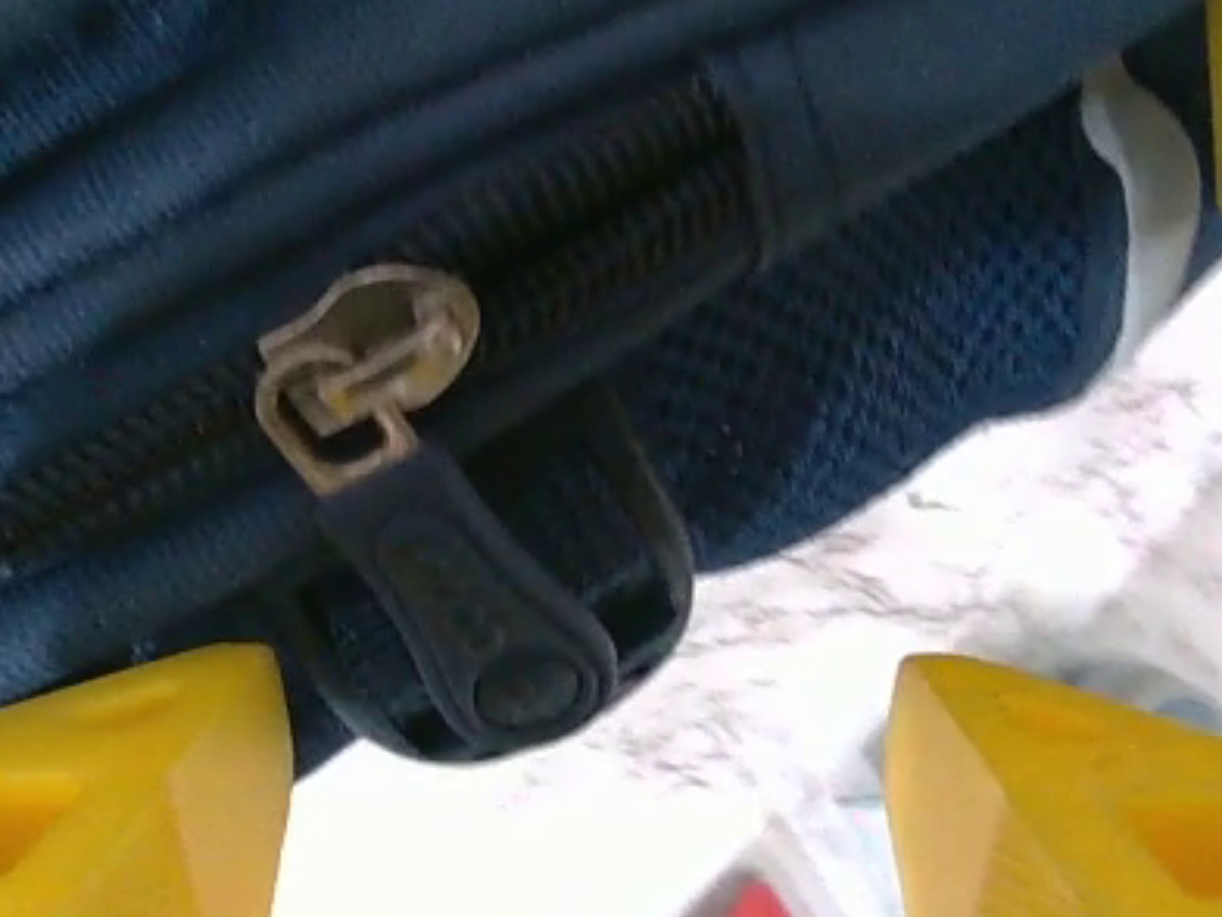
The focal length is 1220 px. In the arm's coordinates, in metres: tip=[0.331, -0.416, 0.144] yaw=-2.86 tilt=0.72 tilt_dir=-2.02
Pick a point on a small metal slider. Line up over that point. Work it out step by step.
Small metal slider: pixel (366, 372)
Going straight down, the gripper lands at: (205, 497)
Offset right in the picture ≈ -0.020 m, ignoring height (the point only appears right of the landing spot because of the viewpoint)
Offset up in the picture ≈ 0.027 m
Picture right, in the arm's axes = (cos(yaw), sin(yaw)) = (cos(-2.86), sin(-2.86)) = (-0.961, -0.278)
Picture up, in the arm's axes = (-sin(yaw), cos(yaw)) = (0.278, -0.961)
Move = offset right × picture right + offset up × picture up = -0.020 × (-0.961, -0.278) + 0.027 × (0.278, -0.961) = (0.027, -0.020) m
Target = tip + move = (0.331, -0.416) + (0.027, -0.020) = (0.358, -0.436) m
Distance to move = √(0.027² + (-0.020)²) = 0.034 m
Lined up to begin with (within 0.02 m)? 0.034 ≥ 0.02, so no
